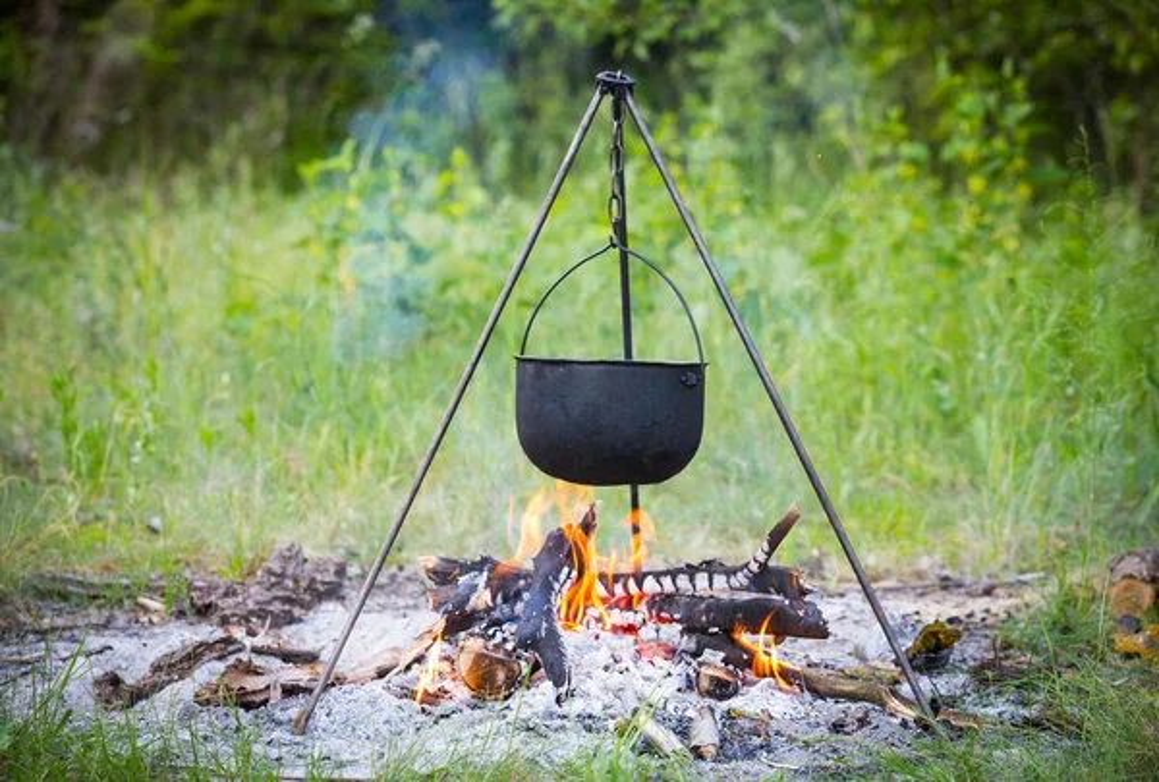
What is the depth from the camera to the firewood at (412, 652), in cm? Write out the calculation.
Edges: (385, 678), (446, 622)
Real size across the line of sight ≈ 21.3 cm
Size in pixels = √((446 − 385)² + (678 − 622)²) = 83 px
Focal length ≈ 1040 px
Distance = focal length × real size ÷ size in pixels = 1040 × 21.3 ÷ 83 = 266.9 cm
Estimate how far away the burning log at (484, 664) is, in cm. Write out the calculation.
Edges: (454, 653), (518, 687)
Real size across the line of sight ≈ 17.3 cm
Size in pixels = √((518 − 454)² + (687 − 653)²) = 72 px
Distance = focal length × real size ÷ size in pixels = 1040 × 17.3 ÷ 72 = 249.9 cm
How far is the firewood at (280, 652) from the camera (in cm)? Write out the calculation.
Edges: (250, 646), (319, 659)
Real size across the line of sight ≈ 19.1 cm
Size in pixels = √((319 − 250)² + (659 − 646)²) = 70 px
Distance = focal length × real size ÷ size in pixels = 1040 × 19.1 ÷ 70 = 283.8 cm
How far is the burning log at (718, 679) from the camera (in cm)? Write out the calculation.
Edges: (694, 682), (741, 682)
Real size across the line of sight ≈ 11.5 cm
Size in pixels = 741 − 694 = 47 px
Distance = focal length × real size ÷ size in pixels = 1040 × 11.5 ÷ 47 = 254.5 cm
